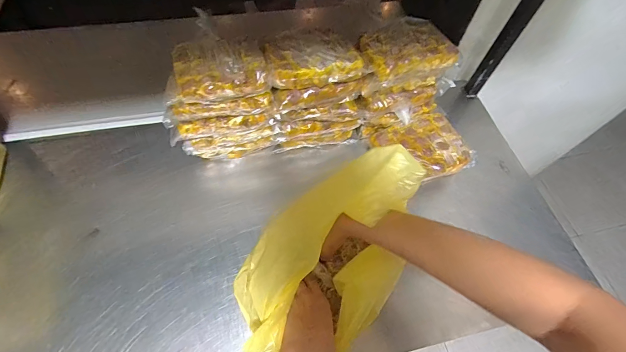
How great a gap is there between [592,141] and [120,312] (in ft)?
5.533

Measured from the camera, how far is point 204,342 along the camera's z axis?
1.416 feet

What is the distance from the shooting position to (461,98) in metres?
0.715

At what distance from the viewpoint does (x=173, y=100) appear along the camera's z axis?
0.459 metres

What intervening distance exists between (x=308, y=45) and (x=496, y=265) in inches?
15.73

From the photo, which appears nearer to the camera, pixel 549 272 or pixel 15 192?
pixel 549 272

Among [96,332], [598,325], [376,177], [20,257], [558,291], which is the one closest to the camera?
[598,325]

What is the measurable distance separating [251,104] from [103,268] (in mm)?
339

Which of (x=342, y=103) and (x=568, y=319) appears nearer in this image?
(x=568, y=319)

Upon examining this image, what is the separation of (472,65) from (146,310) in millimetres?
794

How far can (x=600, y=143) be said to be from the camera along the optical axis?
1.284m

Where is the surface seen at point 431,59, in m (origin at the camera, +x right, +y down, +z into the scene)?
(0.193, -0.189, 0.506)

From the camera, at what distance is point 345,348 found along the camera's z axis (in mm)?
357

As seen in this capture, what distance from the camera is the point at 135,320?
17.30 inches

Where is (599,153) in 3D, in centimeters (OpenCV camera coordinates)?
(121.6, -9.6, 131.9)

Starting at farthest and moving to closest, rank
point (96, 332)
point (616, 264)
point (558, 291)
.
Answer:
point (616, 264), point (96, 332), point (558, 291)

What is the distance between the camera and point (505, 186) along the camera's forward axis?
567 millimetres

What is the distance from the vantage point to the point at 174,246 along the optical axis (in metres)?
0.503

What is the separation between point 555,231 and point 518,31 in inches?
14.50

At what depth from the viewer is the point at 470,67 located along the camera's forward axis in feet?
2.349

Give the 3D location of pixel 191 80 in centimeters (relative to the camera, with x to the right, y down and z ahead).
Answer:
(-17.6, -13.9, 45.0)

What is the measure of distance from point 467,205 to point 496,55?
31.0 cm

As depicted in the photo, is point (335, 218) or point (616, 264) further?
point (616, 264)
